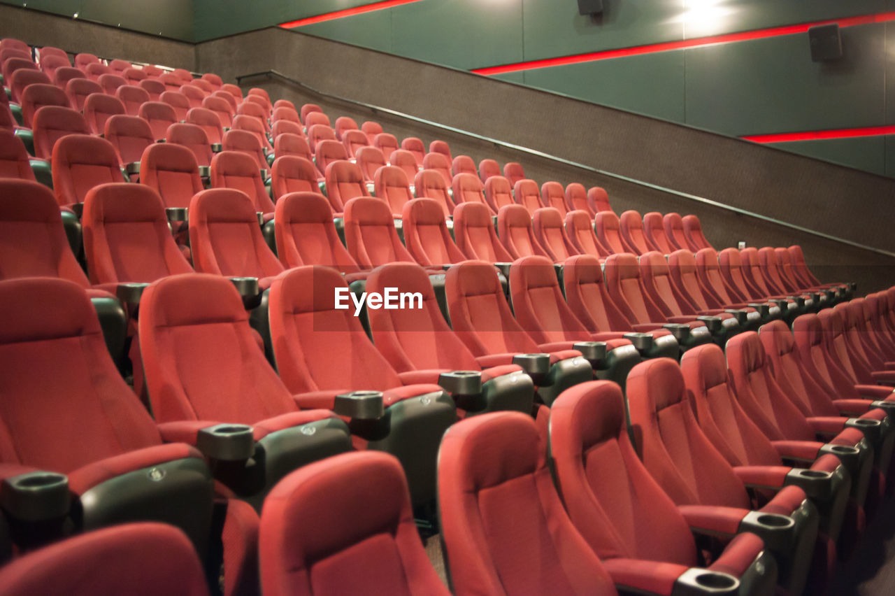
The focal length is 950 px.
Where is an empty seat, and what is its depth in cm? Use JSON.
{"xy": [354, 371], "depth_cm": 310.9}
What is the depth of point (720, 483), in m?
2.853
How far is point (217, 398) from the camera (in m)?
2.727
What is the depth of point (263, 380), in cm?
282.3
